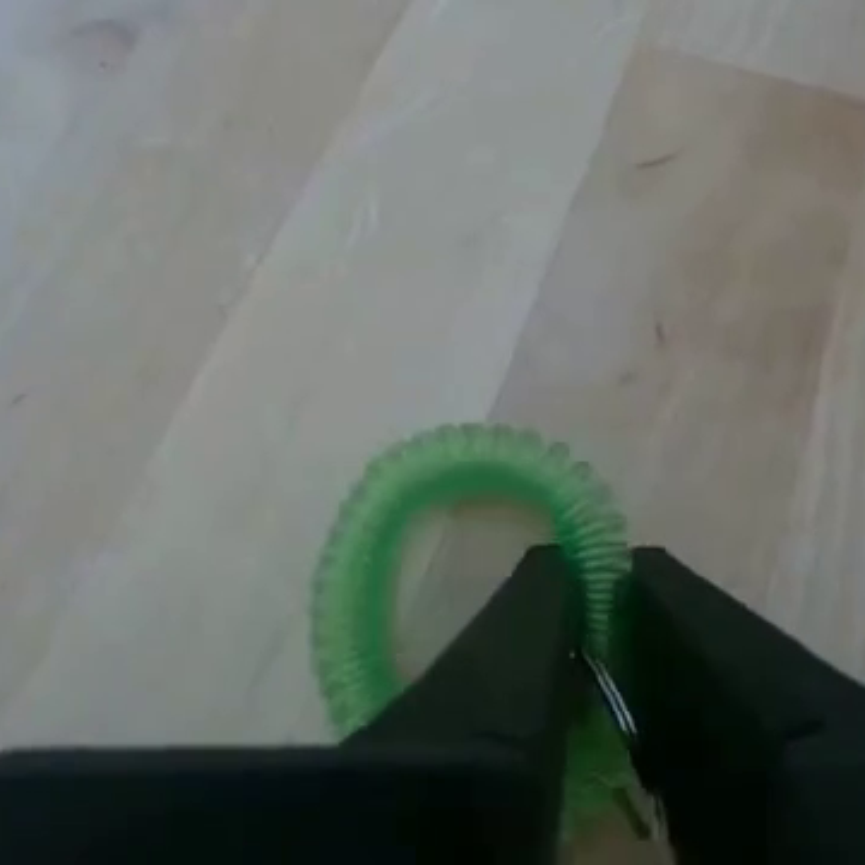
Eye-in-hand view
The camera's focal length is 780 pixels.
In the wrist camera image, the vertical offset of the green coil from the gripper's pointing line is 0.8 in up.
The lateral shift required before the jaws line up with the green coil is 0.6 in left.
